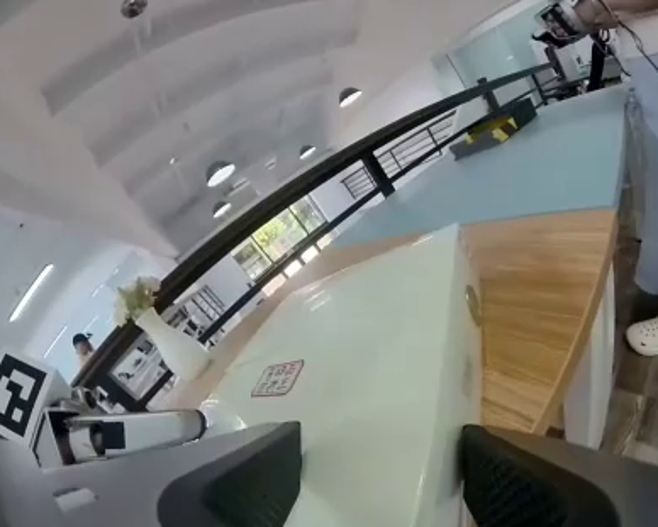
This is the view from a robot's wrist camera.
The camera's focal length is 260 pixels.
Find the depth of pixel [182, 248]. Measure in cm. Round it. 714
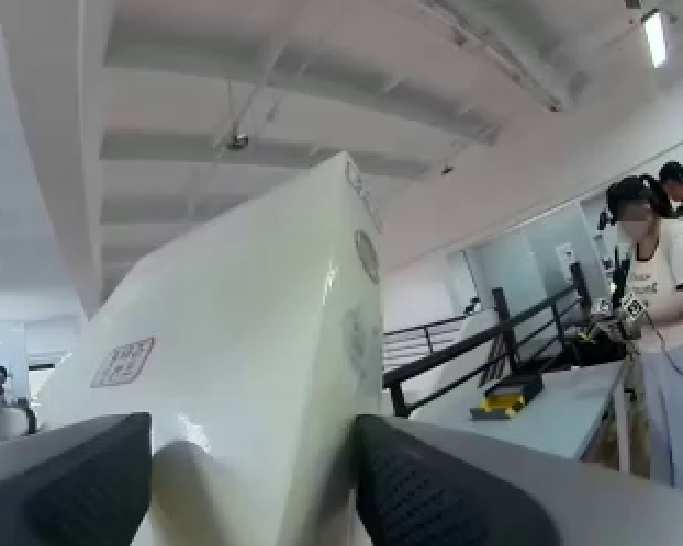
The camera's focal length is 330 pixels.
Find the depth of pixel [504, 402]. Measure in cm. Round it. 150
